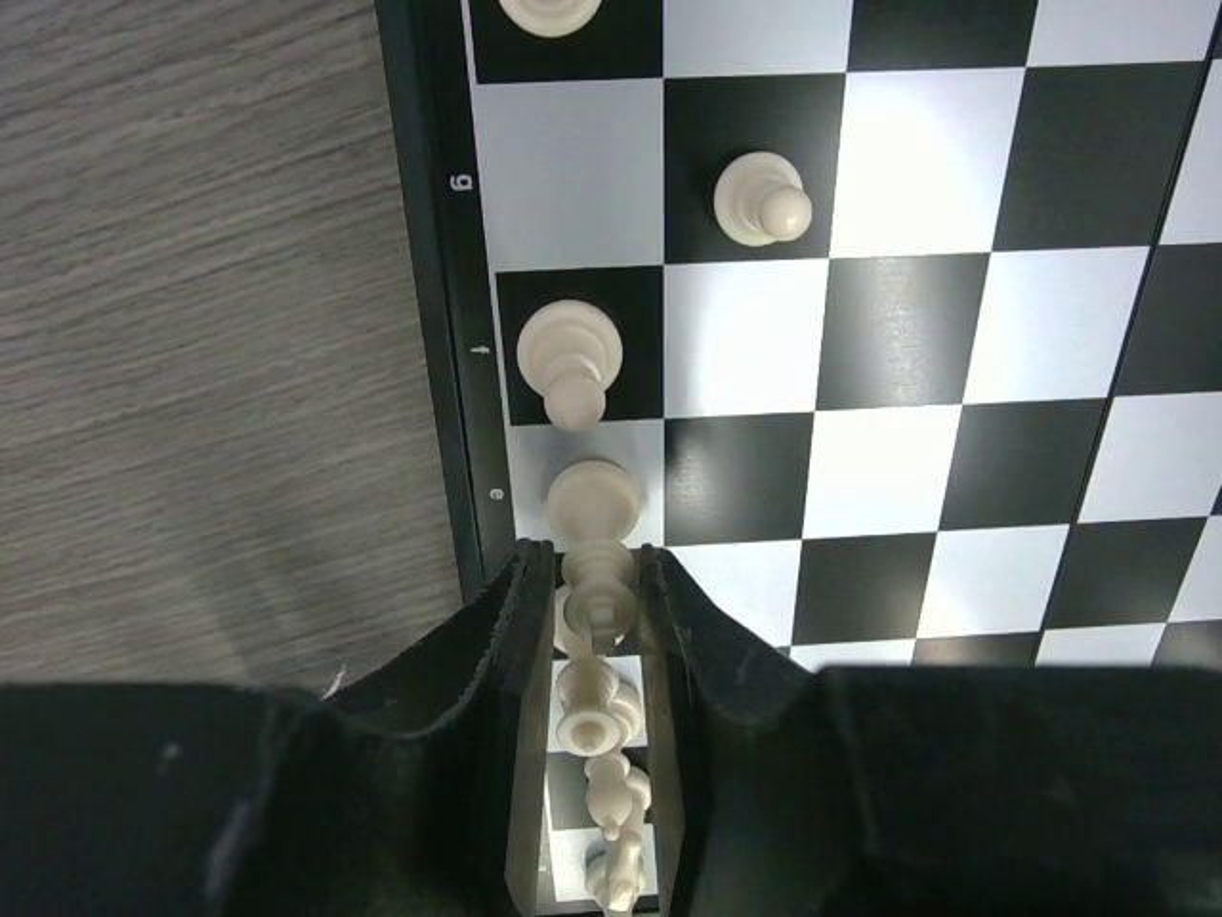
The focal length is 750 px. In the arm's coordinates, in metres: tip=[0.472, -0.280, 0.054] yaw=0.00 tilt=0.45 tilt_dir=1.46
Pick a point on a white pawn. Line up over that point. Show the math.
White pawn: at (760, 205)
Where the gripper would land: (596, 554)
Gap right in the image: about 0.026 m
Gap up in the image: about 0.066 m
Image right, in the arm's axes = (cos(yaw), sin(yaw)) = (cos(0.00), sin(0.00)) = (1.000, 0.000)
Image up, in the arm's axes = (-sin(yaw), cos(yaw)) = (0.000, 1.000)
Move = gap right * image right + gap up * image up = 0.026 * (1.000, 0.000) + 0.066 * (0.000, 1.000) = (0.026, 0.066) m
Target = tip + move = (0.472, -0.280) + (0.026, 0.066) = (0.498, -0.214) m
Length of the move = sqrt(0.026^2 + 0.066^2) = 0.071 m
Lined up before moving (within 0.02 m)? 0.071 >= 0.02, so no
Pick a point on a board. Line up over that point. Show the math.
Board: at (919, 430)
Where the gripper would land: (596, 554)
Gap right in the image: about 0.069 m
Gap up in the image: about 0.019 m
Image right, in the arm's axes = (cos(yaw), sin(yaw)) = (cos(0.00), sin(0.00)) = (1.000, 0.000)
Image up, in the arm's axes = (-sin(yaw), cos(yaw)) = (0.000, 1.000)
Move = gap right * image right + gap up * image up = 0.069 * (1.000, 0.000) + 0.019 * (0.000, 1.000) = (0.069, 0.019) m
Target = tip + move = (0.472, -0.280) + (0.069, 0.019) = (0.541, -0.261) m
Length of the move = sqrt(0.069^2 + 0.019^2) = 0.072 m
Lined up before moving (within 0.02 m)? 0.072 >= 0.02, so no
